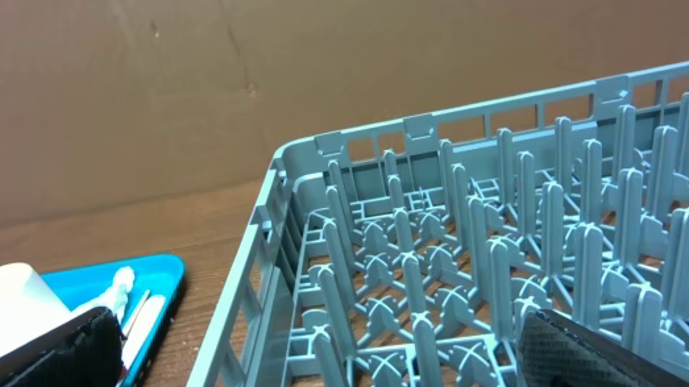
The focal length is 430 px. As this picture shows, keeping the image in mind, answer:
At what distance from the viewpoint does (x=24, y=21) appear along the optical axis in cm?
53.6

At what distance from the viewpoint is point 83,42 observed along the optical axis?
54.9cm

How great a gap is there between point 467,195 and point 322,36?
0.296m

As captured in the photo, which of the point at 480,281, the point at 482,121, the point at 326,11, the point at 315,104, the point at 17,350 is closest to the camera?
the point at 17,350

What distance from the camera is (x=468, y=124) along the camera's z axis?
1.597 ft

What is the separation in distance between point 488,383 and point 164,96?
0.531 m

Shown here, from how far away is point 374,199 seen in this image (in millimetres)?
469

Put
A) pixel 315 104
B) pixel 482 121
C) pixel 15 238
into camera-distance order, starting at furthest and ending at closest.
pixel 15 238 > pixel 315 104 > pixel 482 121

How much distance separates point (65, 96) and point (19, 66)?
0.071 m

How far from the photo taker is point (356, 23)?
53.7 centimetres

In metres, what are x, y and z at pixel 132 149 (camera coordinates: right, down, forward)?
(-0.321, -0.067, 0.626)

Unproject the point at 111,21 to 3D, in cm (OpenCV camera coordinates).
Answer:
(-30.8, -22.8, 53.6)

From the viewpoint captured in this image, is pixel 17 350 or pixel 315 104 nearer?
pixel 17 350

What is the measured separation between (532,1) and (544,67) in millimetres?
86

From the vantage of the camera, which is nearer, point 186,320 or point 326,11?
point 186,320

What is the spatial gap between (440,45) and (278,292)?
1.278ft

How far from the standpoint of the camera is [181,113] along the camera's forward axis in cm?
59.8

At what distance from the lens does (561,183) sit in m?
0.424

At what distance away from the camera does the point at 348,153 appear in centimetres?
45.6

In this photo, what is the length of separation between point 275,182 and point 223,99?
25.2cm

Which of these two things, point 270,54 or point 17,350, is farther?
point 270,54

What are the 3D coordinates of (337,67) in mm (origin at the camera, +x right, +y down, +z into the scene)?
(-9, -169, 565)

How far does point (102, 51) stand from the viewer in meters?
0.556
